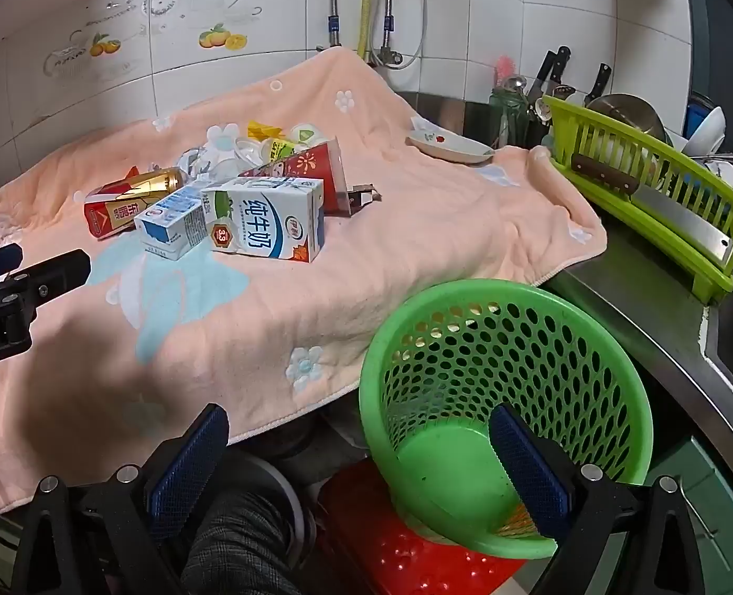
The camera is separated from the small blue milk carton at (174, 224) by 26 cm.
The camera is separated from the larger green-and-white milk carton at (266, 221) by 26 cm.
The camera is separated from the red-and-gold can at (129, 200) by 31 cm.
